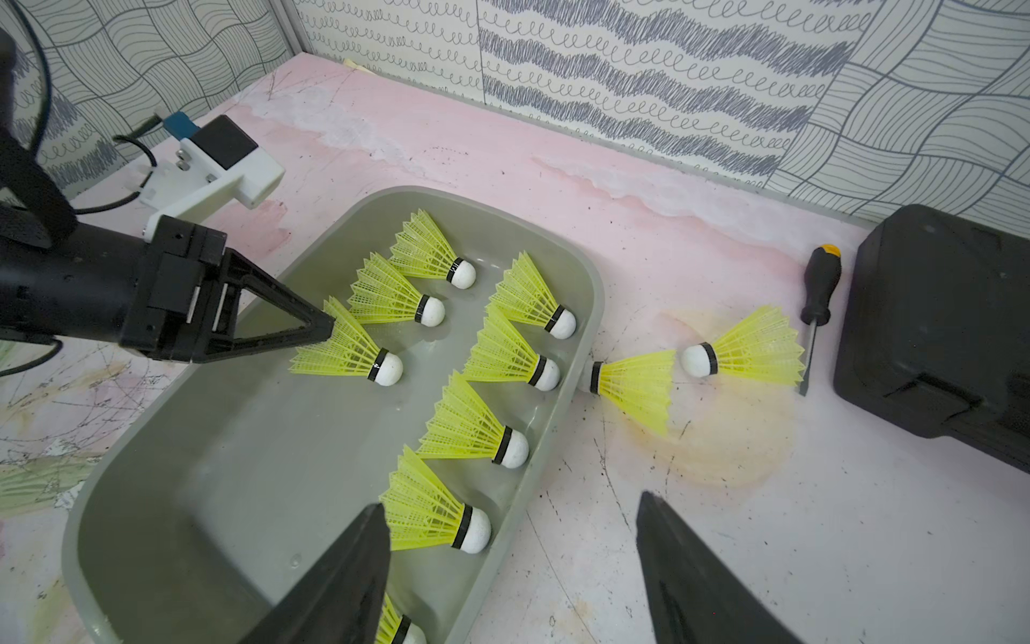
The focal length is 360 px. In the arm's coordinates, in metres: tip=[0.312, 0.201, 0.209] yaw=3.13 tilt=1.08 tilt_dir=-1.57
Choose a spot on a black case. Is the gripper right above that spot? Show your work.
Black case: pixel (935, 336)
Where the gripper would land: (512, 562)
Error right in the picture ≈ 0.302 m
Error up in the picture ≈ 0.128 m
Picture right, in the arm's axes = (cos(yaw), sin(yaw)) = (cos(3.13), sin(3.13)) = (-1.000, 0.012)
Picture up, in the arm's axes = (-sin(yaw), cos(yaw)) = (-0.012, -1.000)
Move = error right × picture right + error up × picture up = 0.302 × (-1.000, 0.012) + 0.128 × (-0.012, -1.000) = (-0.304, -0.124) m
Target = tip + move = (0.312, 0.201) + (-0.304, -0.124) = (0.008, 0.077) m
Length of the move = √((-0.304)² + (-0.124)²) = 0.328 m
Lined up (within 0.02 m)? 0.328 ≥ 0.02, so no
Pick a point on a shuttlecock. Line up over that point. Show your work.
Shuttlecock: pixel (348, 354)
Where the gripper would land: (512, 562)
Error right in the picture ≈ -0.132 m
Error up in the picture ≈ 0.127 m
Picture right, in the arm's axes = (cos(yaw), sin(yaw)) = (cos(3.13), sin(3.13)) = (-1.000, 0.012)
Picture up, in the arm's axes = (-sin(yaw), cos(yaw)) = (-0.012, -1.000)
Move = error right × picture right + error up × picture up = -0.132 × (-1.000, 0.012) + 0.127 × (-0.012, -1.000) = (0.130, -0.129) m
Target = tip + move = (0.312, 0.201) + (0.130, -0.129) = (0.442, 0.072) m
Length of the move = √(0.130² + (-0.129)²) = 0.183 m
Lined up before moving (within 0.02 m)? 0.183 ≥ 0.02, so no
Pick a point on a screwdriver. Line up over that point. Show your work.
Screwdriver: pixel (824, 262)
Where the gripper would land: (512, 562)
Error right in the picture ≈ 0.298 m
Error up in the picture ≈ 0.228 m
Picture right, in the arm's axes = (cos(yaw), sin(yaw)) = (cos(3.13), sin(3.13)) = (-1.000, 0.012)
Picture up, in the arm's axes = (-sin(yaw), cos(yaw)) = (-0.012, -1.000)
Move = error right × picture right + error up × picture up = 0.298 × (-1.000, 0.012) + 0.228 × (-0.012, -1.000) = (-0.301, -0.224) m
Target = tip + move = (0.312, 0.201) + (-0.301, -0.224) = (0.011, -0.023) m
Length of the move = √((-0.301)² + (-0.224)²) = 0.375 m
Lined up before moving (within 0.02 m)? 0.375 ≥ 0.02, so no
